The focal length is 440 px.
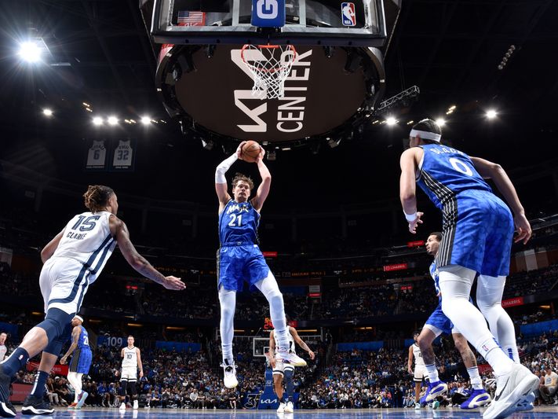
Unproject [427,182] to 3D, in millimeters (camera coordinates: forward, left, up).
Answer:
(3666, -1240, 223)

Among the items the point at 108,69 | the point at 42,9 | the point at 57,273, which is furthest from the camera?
the point at 108,69

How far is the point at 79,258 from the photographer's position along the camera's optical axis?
4.34 meters

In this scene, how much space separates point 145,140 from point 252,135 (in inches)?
646

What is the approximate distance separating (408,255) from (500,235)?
115ft

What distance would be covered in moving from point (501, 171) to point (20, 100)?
2520 cm

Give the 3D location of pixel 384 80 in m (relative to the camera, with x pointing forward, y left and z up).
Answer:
(9.19, -2.21, 2.70)

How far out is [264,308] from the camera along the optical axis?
120ft

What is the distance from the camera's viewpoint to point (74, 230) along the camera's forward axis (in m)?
4.46

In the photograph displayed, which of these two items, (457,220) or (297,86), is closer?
(457,220)

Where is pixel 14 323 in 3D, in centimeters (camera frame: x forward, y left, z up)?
(2838, 1725, -742)

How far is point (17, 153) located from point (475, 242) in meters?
33.6

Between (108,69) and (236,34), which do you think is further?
(108,69)

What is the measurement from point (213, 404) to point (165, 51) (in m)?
19.8

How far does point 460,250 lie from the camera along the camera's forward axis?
125 inches

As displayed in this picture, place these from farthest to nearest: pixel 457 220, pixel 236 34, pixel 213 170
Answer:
pixel 213 170 > pixel 236 34 > pixel 457 220

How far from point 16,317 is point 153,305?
9.75 meters

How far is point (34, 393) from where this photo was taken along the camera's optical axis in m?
4.60

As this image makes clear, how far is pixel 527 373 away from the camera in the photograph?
2700 mm

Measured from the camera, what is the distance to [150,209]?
1521 inches

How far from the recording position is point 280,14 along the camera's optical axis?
5469 mm

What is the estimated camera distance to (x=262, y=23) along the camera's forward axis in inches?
214

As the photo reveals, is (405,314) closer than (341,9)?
No
